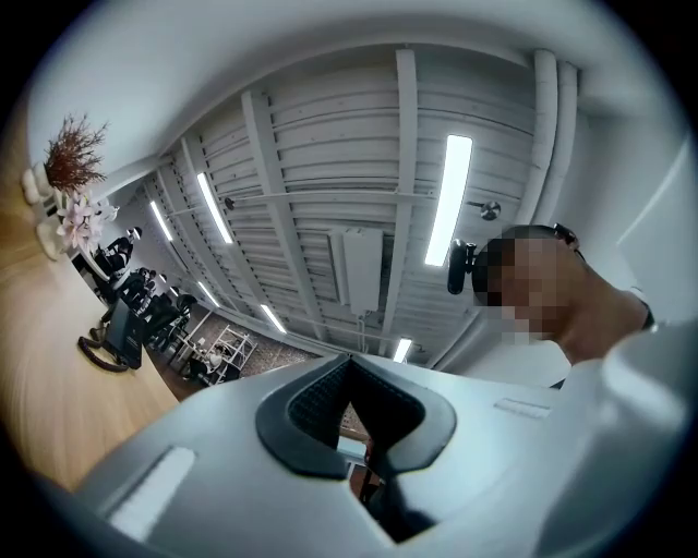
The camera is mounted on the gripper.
**Question:** What's the depth of pixel (360, 227) in this frame, in metres? Just the number.
**Answer:** 2.17

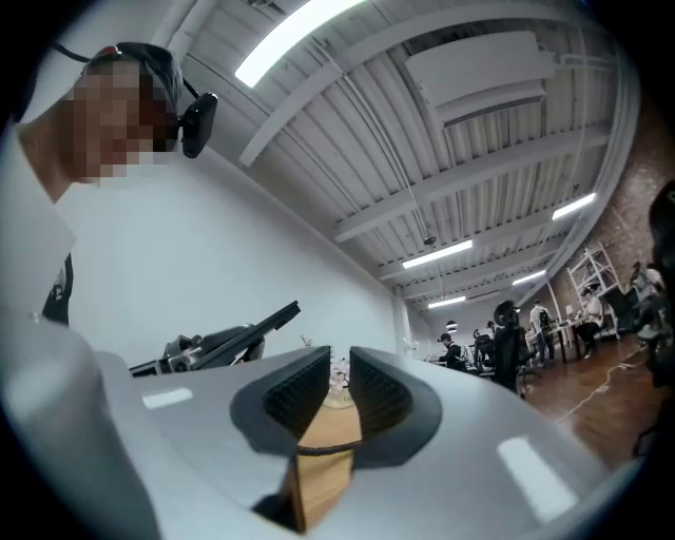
**Question:** What's the depth of pixel (352, 130) in this frame, in metres? Just the number.
**Answer:** 1.41

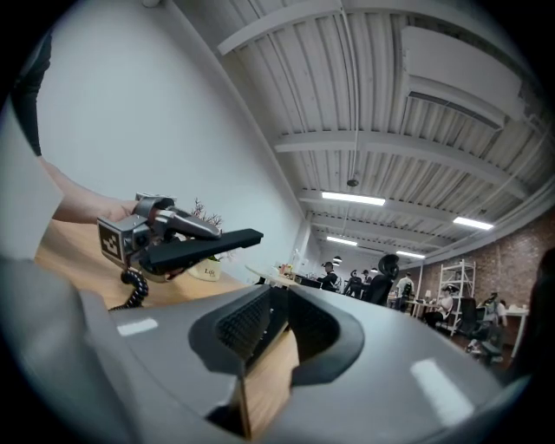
**Question:** What's the depth of pixel (388, 149) in this frame, in metres? Just the number.
**Answer:** 1.35

